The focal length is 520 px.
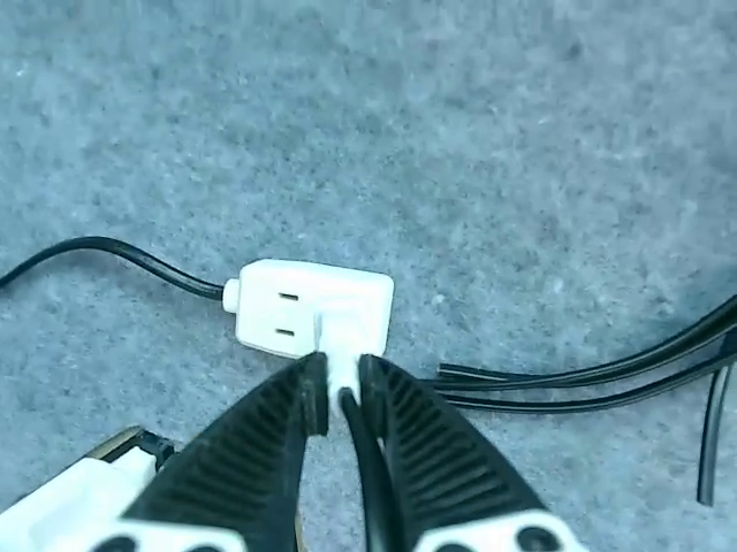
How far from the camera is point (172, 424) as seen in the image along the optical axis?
0.204 m

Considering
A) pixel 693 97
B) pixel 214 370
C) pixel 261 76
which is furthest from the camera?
pixel 214 370

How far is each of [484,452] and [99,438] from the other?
18.0 cm

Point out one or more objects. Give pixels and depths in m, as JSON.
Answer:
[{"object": "white socket block", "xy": [302, 301], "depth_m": 0.166}, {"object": "white plug", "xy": [347, 338], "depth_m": 0.140}]

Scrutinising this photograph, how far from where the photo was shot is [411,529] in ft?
0.253

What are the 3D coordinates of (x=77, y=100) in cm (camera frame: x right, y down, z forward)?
(-10.9, -6.3, 18.8)

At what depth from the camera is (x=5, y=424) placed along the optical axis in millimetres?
219

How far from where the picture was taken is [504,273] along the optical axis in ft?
0.556

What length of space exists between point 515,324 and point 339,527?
103mm

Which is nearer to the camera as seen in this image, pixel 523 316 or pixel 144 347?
pixel 523 316

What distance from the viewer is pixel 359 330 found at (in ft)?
0.475

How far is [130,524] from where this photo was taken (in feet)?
0.248

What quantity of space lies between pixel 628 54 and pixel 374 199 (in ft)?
0.284

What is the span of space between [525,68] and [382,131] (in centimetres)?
4.7

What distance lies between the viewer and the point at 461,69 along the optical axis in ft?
0.531

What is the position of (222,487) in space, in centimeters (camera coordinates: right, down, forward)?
(-2.5, 3.4, 8.4)

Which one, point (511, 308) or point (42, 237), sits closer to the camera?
point (511, 308)

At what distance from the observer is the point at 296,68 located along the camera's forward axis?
17.1 centimetres
